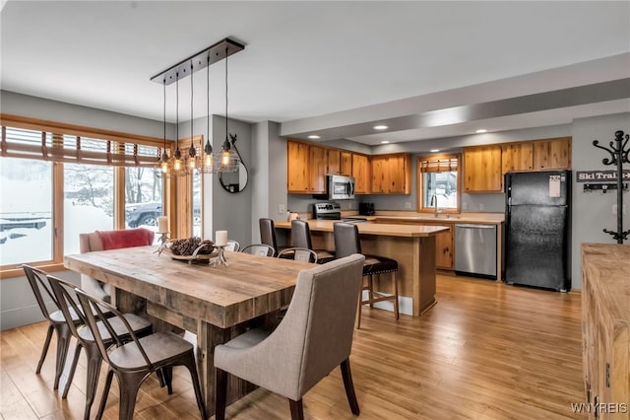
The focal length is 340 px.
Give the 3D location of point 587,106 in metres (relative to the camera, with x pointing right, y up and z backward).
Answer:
(3.15, 1.19, -3.88)

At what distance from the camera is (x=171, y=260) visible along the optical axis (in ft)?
8.70

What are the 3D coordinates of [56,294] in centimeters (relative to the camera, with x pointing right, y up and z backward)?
(-146, -48, -189)

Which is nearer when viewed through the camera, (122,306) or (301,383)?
(301,383)

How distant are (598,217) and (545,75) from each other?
8.30 ft

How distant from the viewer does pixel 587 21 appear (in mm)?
2051

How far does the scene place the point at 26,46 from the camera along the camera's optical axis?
239 cm

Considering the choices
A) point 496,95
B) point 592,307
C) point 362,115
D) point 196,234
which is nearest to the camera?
point 592,307

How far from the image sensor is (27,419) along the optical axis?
6.37 ft

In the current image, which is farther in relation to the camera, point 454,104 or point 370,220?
point 370,220

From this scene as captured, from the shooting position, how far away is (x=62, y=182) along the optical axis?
3791 millimetres

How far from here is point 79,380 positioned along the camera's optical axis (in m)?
2.36

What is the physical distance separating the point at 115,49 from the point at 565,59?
3.38 metres

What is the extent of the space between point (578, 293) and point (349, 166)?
3915mm

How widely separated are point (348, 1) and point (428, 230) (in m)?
2.39

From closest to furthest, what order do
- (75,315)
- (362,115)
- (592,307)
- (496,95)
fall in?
(592,307) → (75,315) → (496,95) → (362,115)

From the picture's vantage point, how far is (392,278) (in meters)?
3.80

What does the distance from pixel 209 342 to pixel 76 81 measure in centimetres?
277

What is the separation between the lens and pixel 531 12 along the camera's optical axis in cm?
196

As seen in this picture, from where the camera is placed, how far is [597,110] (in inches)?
158

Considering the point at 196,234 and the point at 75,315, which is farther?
the point at 196,234

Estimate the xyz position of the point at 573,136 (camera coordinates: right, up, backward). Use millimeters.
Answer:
(3411, 968, -4426)

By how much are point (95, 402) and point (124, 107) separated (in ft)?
10.4
